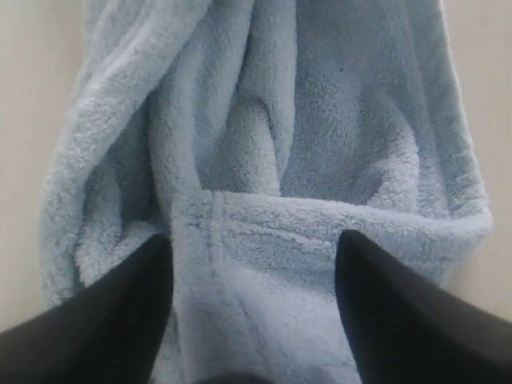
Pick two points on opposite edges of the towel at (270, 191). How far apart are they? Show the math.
True size ≈ 20.2 cm
Endpoints: (45, 191), (484, 191)
Size in pixels = 484 - 45 = 439 px
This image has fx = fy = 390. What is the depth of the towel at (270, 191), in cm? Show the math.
Depth = focal length · true size / size in pixels = 390 · 20.2 / 439 = 17.9 cm
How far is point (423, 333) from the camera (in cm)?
6.7
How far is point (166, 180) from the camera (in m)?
0.170
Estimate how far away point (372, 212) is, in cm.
17.0
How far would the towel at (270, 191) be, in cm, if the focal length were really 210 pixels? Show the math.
Depth = focal length · true size / size in pixels = 210 · 20.2 / 439 = 9.7 cm
